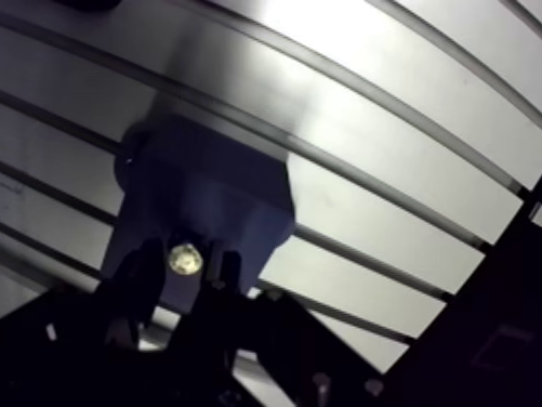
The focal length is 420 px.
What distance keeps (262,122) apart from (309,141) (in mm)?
30

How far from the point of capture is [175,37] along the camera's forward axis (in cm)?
21.6

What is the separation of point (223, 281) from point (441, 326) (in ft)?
0.83

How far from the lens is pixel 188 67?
22.4 cm

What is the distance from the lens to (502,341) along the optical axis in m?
1.67

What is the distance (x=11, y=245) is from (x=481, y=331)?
73.40 inches

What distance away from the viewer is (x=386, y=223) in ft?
0.88

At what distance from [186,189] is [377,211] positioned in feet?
0.45

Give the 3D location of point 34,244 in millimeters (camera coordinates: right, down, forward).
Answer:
(-180, 30, 278)

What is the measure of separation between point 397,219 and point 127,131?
7.17 inches

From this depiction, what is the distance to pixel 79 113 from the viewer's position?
0.23 metres

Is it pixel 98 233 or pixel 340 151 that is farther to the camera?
pixel 98 233

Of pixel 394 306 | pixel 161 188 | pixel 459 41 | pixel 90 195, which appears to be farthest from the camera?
pixel 394 306

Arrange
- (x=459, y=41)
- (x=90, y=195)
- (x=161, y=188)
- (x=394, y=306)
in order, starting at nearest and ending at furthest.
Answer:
1. (x=161, y=188)
2. (x=459, y=41)
3. (x=90, y=195)
4. (x=394, y=306)

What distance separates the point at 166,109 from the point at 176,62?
29 mm

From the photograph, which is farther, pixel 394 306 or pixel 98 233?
pixel 394 306

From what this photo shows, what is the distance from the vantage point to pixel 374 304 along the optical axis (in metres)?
0.30

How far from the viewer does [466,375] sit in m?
1.75

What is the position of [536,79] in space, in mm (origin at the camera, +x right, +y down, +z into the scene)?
(175, -83, 224)

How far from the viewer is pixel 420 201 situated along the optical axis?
0.26 m

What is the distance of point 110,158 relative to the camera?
0.25 meters

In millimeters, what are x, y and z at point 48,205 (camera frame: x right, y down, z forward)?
(-155, 0, 260)

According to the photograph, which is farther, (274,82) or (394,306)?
(394,306)
